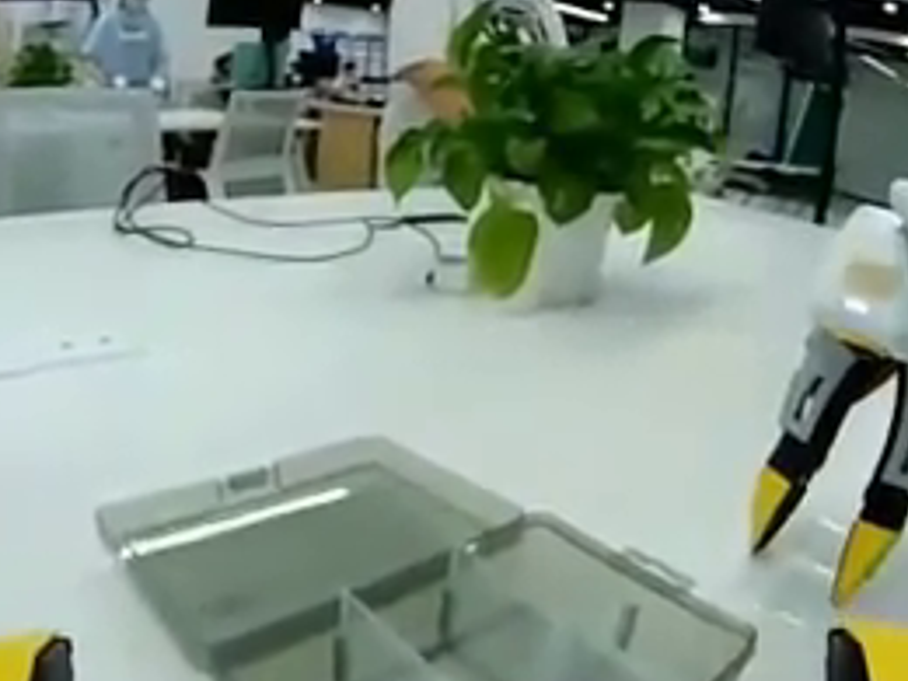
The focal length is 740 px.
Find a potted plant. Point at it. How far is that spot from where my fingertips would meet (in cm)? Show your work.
Where the fingertips would meet: pixel (463, 662), depth ≈ 11.6 cm
Potted plant: pixel (577, 144), depth ≈ 70.4 cm
Ahead = object depth - fingertip depth = 70.4 - 11.6 = 58.8 cm
Right of the fingertips ≈ 12.9 cm
Down from the fingertips ≈ -22.8 cm
Distance = √(ahead² + right² + down²) = √(58.8² + 12.9² + (-22.8)²) = 64.4 cm
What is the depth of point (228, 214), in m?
1.10
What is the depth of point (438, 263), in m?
0.92
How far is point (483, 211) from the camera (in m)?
0.73
